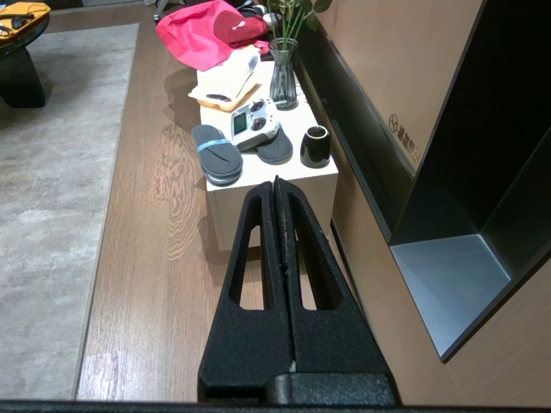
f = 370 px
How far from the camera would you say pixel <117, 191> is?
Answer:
around 1.56 m
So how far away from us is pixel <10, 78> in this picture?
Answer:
around 1.86 m
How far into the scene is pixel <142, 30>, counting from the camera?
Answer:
around 2.66 m
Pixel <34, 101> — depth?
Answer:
around 1.98 m
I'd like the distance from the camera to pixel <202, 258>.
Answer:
around 1.34 m
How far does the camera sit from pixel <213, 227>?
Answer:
around 1.43 m
